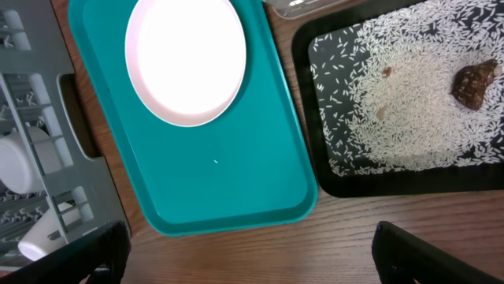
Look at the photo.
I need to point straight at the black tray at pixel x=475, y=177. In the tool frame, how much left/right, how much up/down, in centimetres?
To line the gripper up with the black tray at pixel x=475, y=177 in its own frame, it should move 22.4 cm right and 6.7 cm down.
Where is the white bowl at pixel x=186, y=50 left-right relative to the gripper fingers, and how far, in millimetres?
From here, 88 mm left.
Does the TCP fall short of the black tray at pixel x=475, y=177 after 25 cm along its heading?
Nope
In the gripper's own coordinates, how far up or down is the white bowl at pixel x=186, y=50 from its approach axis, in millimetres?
In the end effector's frame, the vertical correction needed to align with the white bowl at pixel x=186, y=50 is 39 mm up.
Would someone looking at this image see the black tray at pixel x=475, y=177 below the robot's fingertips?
Nope.
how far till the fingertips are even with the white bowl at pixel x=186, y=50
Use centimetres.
Approx. 29.1 cm.
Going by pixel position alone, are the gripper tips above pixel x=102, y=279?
Yep.
